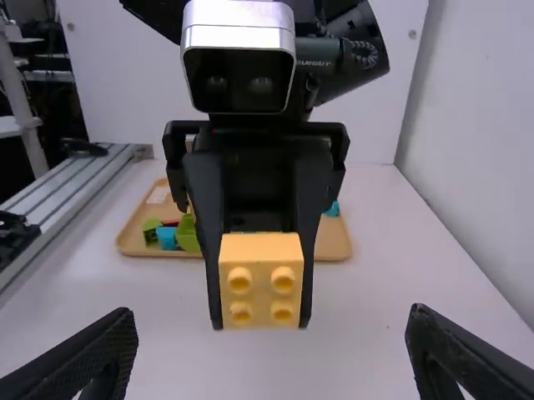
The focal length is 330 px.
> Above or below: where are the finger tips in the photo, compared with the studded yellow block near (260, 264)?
below
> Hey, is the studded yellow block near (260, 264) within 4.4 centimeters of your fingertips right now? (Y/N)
Y
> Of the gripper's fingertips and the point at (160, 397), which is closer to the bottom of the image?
the point at (160, 397)
